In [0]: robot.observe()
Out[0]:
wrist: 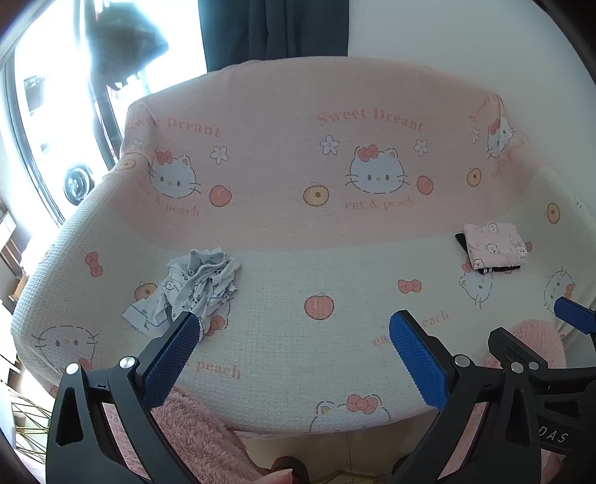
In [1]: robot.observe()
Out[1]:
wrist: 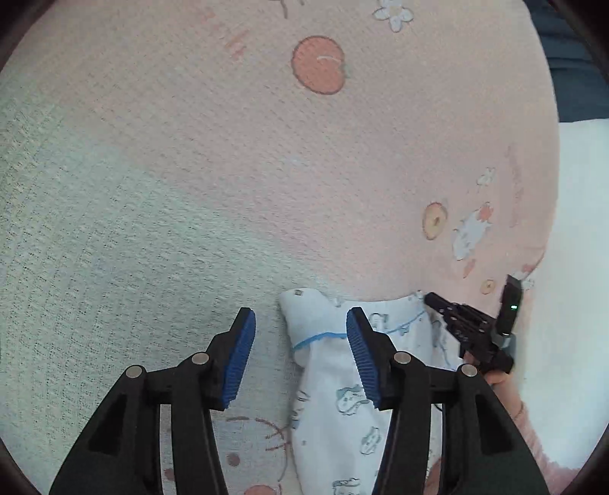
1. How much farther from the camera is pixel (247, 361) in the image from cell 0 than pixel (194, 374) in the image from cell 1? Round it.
31 cm
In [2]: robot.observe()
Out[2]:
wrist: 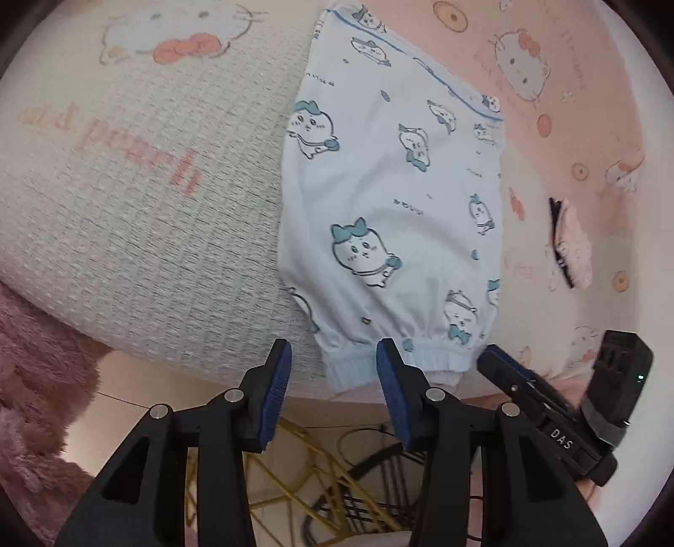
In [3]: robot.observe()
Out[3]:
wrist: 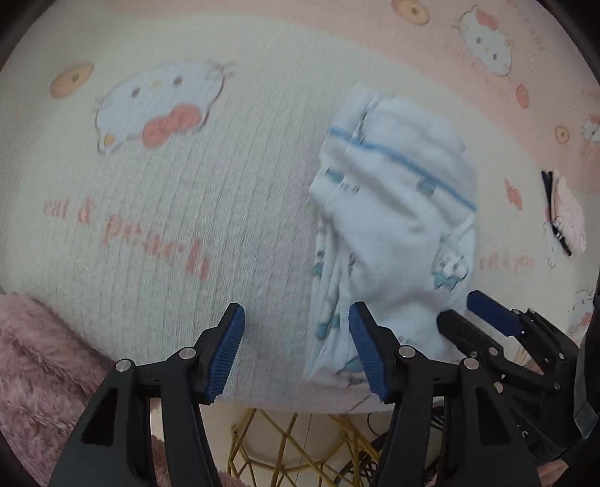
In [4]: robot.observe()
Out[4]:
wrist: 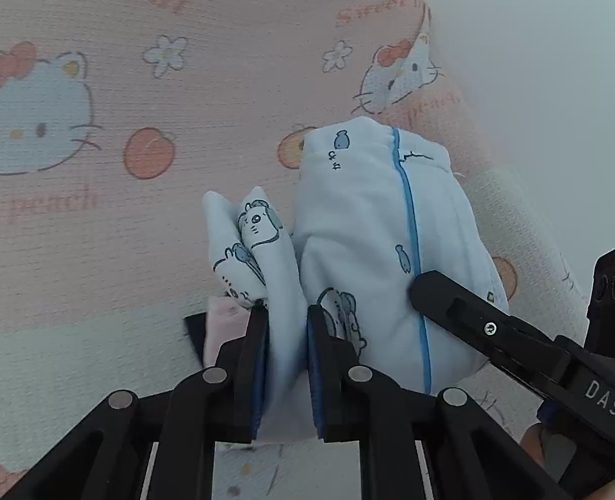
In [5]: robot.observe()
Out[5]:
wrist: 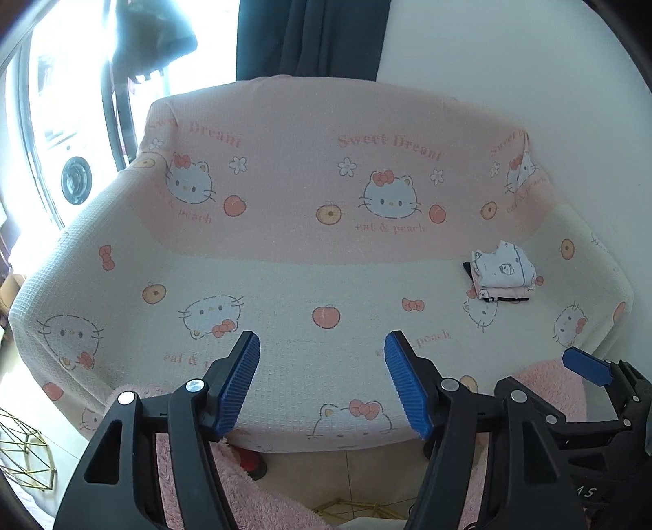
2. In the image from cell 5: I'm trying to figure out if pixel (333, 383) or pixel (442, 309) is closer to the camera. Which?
pixel (333, 383)
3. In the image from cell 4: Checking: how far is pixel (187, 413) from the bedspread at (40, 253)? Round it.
28 cm
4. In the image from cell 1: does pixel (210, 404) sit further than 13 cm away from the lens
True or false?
false
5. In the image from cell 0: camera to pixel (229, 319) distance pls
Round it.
44 cm
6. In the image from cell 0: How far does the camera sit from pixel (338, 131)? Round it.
56 cm
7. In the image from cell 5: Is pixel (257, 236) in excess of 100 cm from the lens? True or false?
false
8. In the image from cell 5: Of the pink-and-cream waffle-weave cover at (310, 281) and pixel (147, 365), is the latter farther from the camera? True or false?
false
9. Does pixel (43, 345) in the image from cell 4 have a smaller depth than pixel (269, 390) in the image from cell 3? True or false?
false
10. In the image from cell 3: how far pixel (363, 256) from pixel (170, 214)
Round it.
11 cm
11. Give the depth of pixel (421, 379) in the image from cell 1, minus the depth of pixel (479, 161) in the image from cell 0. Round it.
-49 cm
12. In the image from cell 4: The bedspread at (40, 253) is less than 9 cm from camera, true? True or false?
false
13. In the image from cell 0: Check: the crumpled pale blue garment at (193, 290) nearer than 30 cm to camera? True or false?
false
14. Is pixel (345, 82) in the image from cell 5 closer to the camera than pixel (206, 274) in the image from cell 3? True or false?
false
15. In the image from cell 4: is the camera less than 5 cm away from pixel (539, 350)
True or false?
false
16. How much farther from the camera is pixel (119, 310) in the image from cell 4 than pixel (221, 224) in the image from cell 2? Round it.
12 cm
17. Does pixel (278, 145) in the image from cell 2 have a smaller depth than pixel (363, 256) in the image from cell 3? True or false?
false
